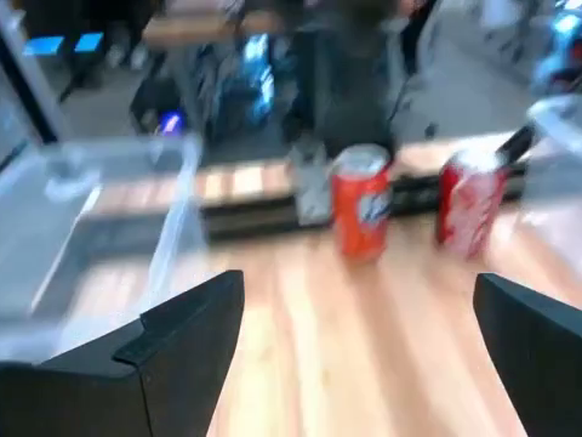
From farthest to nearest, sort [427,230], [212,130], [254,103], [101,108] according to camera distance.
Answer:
1. [101,108]
2. [254,103]
3. [212,130]
4. [427,230]

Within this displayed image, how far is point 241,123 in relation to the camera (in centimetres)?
258.5

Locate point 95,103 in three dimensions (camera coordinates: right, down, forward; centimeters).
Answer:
(-150.1, -88.4, 316.2)

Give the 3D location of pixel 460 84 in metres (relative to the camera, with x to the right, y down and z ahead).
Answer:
(1.293, -1.024, 2.889)

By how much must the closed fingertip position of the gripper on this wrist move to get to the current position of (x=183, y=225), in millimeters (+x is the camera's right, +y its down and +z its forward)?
(-110, -14, 232)

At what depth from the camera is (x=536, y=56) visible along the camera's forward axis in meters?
3.07

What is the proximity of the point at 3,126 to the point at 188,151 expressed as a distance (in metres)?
3.45

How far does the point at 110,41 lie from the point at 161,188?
3.62 meters

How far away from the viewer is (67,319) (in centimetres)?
44.7

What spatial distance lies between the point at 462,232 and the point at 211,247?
0.31 meters

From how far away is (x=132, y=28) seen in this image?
3.57m

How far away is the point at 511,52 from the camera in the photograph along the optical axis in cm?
327.3

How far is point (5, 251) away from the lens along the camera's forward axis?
372 mm

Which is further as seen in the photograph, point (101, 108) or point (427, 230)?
point (101, 108)

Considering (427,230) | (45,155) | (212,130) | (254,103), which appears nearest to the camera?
(45,155)

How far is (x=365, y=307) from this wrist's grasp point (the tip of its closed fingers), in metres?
0.32

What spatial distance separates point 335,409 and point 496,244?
11.34 inches

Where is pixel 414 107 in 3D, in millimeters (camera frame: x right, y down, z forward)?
(854, -767, 2651)

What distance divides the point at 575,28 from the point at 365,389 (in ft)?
10.96

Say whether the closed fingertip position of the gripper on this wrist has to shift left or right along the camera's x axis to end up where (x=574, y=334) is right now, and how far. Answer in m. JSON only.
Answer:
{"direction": "right", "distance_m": 0.031}

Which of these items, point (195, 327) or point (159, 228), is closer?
point (195, 327)

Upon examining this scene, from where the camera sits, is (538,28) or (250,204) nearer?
(250,204)

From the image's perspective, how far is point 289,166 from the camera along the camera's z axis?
64.9 centimetres

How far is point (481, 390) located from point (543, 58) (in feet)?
11.24

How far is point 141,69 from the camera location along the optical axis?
12.244 ft

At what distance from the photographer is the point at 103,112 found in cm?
301.3

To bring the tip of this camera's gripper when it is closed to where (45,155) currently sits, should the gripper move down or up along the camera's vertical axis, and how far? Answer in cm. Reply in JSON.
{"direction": "up", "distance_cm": 8.5}
